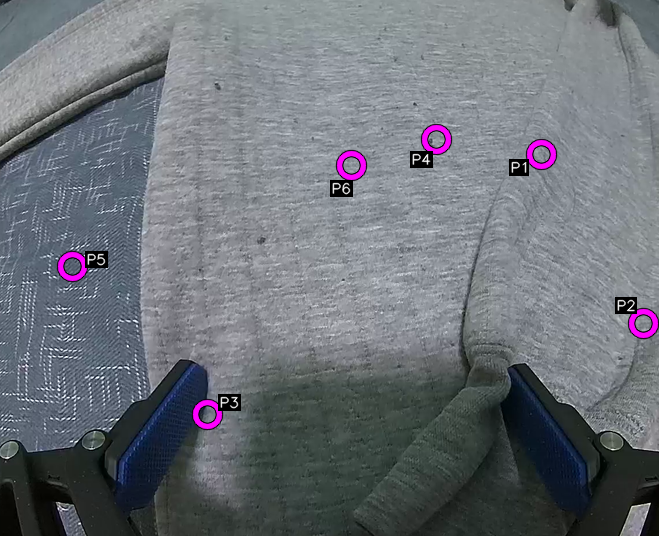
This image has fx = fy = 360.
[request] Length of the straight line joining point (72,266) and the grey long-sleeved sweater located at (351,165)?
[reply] 13.1 cm
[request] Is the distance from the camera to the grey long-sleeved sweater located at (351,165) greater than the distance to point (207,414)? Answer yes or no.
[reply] yes
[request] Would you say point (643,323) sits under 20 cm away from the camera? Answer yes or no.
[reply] yes
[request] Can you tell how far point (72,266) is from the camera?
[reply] 12.6 cm
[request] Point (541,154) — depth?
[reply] 15.0 cm
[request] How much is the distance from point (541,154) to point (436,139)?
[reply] 5.7 cm
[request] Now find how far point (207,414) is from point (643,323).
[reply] 17.6 cm
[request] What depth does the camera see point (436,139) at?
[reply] 15.3 cm
